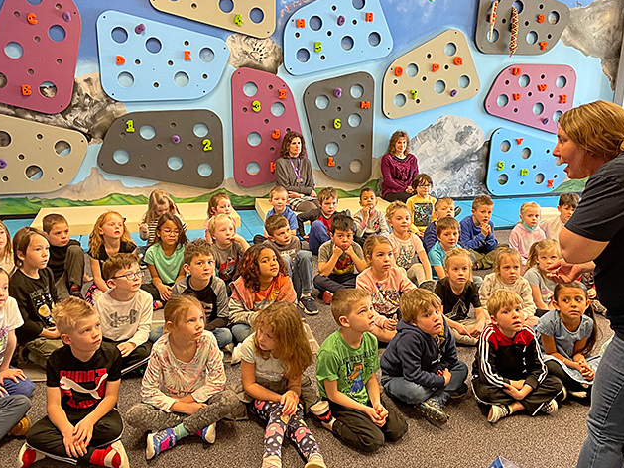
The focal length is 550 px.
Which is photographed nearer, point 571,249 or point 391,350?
point 571,249

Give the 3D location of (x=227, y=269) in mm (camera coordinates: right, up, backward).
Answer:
(-534, -221, -3527)

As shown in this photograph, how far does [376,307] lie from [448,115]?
11.8 feet

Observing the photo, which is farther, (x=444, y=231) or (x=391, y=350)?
(x=444, y=231)

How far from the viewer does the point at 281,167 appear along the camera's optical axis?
549 cm

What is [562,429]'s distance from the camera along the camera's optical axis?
247cm

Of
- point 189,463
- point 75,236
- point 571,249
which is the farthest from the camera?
point 75,236

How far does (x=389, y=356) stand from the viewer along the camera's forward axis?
2647 millimetres

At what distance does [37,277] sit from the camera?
3019 mm

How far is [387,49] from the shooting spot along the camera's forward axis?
19.0 ft

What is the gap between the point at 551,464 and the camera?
7.38 feet

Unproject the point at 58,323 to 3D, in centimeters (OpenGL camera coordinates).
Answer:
(-98, -35, -218)

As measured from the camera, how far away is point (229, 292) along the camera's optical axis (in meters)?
3.56

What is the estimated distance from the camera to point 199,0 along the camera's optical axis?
17.0 ft

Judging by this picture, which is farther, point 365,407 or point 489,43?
point 489,43

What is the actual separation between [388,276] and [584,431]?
131cm

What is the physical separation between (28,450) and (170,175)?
3.64m

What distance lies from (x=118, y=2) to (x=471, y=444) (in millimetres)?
4719

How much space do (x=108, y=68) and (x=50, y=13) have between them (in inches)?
25.7

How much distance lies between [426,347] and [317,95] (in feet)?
12.3

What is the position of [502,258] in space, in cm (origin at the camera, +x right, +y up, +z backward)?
(109, -14, -313)

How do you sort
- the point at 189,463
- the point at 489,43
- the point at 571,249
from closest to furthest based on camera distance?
the point at 571,249 → the point at 189,463 → the point at 489,43

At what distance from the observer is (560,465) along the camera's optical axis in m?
2.24
